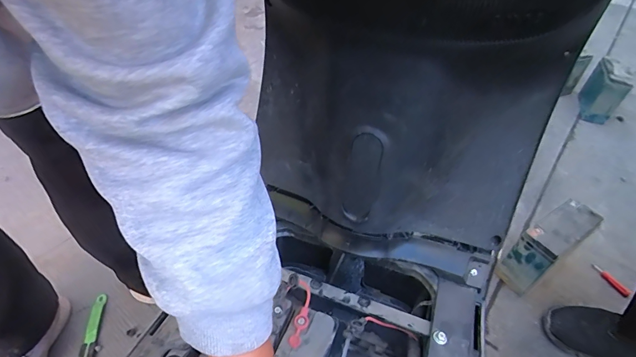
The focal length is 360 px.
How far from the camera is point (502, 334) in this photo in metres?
0.74

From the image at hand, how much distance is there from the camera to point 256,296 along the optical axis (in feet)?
0.81

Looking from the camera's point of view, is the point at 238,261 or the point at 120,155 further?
the point at 238,261

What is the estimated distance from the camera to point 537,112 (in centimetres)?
42.8

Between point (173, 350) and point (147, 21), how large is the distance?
1.185 ft

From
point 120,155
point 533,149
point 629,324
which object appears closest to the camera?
point 120,155

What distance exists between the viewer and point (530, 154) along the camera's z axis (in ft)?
1.43

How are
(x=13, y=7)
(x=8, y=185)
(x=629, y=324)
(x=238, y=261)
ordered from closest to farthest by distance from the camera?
(x=13, y=7)
(x=238, y=261)
(x=629, y=324)
(x=8, y=185)

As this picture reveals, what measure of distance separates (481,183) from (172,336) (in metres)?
0.42

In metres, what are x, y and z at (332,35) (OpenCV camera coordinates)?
(0.015, -0.149, 0.375)

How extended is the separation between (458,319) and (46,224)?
0.96 metres

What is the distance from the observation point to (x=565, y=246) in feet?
2.29

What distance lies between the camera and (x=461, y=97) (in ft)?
1.27

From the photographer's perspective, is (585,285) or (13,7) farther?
(585,285)

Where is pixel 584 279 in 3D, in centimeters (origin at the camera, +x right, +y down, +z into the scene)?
(61.1, 23.3, 82.3)

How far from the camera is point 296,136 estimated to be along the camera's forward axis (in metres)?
0.51

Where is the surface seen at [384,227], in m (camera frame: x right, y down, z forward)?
(0.087, 0.064, 0.466)

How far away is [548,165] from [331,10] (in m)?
1.03

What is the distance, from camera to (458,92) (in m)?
0.38

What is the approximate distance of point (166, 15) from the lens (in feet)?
0.63

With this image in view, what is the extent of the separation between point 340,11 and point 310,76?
121 mm

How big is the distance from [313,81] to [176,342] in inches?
13.83
